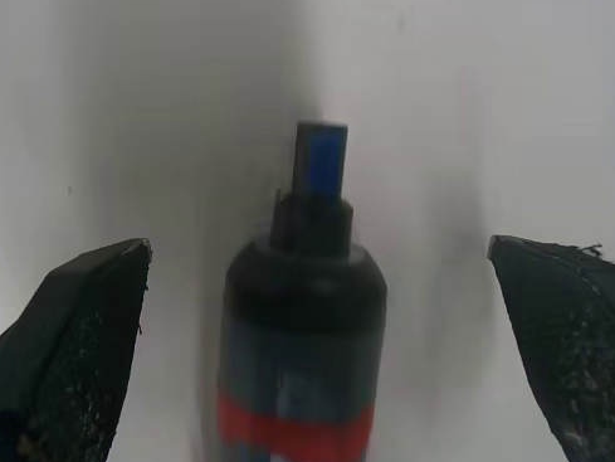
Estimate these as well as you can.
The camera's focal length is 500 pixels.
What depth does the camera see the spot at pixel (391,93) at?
10.3cm
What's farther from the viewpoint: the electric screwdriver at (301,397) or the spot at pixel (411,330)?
the spot at pixel (411,330)
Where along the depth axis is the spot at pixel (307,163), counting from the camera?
9.0cm
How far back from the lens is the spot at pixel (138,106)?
10.1cm
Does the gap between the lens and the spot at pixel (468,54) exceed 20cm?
nope
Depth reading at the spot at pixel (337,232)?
9.2cm
